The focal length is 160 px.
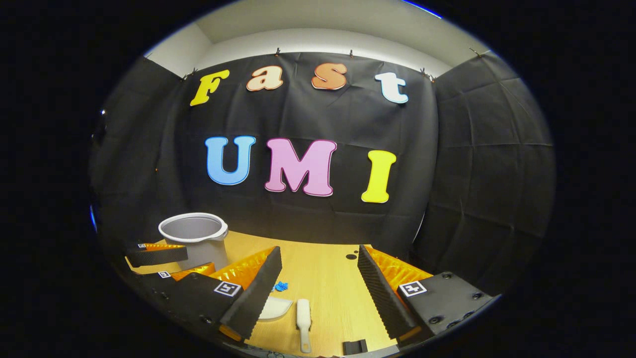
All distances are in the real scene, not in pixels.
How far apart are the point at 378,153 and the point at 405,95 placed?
45.5 cm

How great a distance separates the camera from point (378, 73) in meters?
0.665

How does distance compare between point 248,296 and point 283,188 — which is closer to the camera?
point 248,296

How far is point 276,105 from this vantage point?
0.691 m

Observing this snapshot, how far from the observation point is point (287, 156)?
2.425ft

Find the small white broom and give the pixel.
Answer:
(303, 315)

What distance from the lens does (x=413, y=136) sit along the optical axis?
707 millimetres

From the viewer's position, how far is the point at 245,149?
72.4 cm

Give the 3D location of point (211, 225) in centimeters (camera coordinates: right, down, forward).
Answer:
(-36.5, 16.4, 43.2)

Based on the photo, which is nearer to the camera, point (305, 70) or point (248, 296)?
point (248, 296)

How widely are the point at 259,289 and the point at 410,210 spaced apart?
2.947 ft

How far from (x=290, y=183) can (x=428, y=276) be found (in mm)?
728

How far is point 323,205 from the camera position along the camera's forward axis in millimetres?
784

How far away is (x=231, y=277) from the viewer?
0.230 ft

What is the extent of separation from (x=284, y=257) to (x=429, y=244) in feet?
2.538

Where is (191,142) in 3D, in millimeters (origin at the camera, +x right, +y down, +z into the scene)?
(-763, -271, 694)

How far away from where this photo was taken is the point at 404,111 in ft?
2.287
